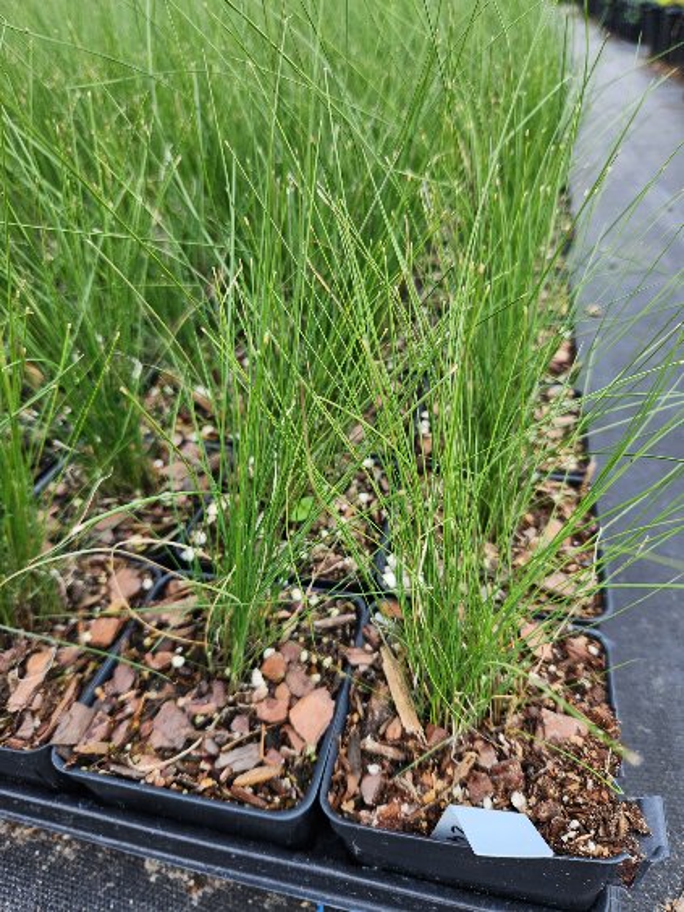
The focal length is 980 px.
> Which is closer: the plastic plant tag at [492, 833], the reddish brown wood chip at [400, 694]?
plastic plant tag
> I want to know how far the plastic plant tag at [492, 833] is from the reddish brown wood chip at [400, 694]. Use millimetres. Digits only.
68
